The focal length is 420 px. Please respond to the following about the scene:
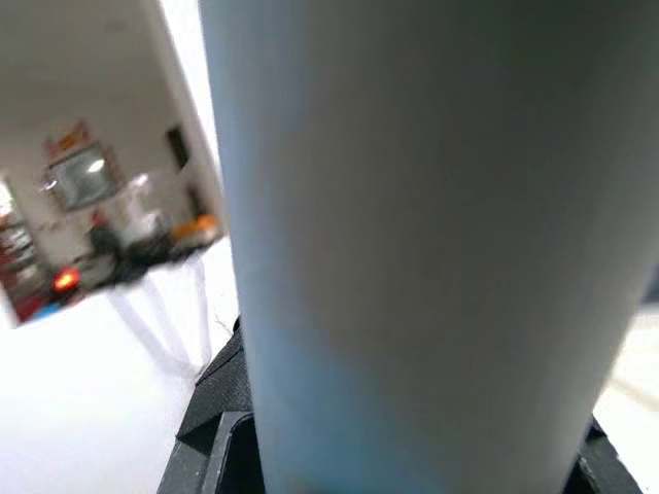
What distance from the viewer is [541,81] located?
0.034 m

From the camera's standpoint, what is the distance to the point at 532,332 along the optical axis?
0.141 ft

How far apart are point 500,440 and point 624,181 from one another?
0.033 metres

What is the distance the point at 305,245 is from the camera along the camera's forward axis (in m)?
0.042

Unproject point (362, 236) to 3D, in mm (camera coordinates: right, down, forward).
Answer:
(3, -1, 39)

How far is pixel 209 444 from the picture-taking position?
6.6 cm

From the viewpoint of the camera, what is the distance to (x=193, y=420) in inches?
2.77

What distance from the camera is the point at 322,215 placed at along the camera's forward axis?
0.130 feet

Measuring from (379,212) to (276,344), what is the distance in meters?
0.022

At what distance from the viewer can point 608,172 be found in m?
0.037

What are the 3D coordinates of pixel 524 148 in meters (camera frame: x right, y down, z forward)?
(0.017, -0.008, 0.035)

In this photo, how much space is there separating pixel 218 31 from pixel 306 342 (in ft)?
0.107

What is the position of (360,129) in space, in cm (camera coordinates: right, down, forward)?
(0.3, -1.0, 3.6)

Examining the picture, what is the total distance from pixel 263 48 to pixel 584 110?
28mm

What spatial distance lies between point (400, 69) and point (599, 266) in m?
0.027

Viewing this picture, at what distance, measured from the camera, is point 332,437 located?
2.06 inches

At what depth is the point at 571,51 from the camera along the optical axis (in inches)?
1.30
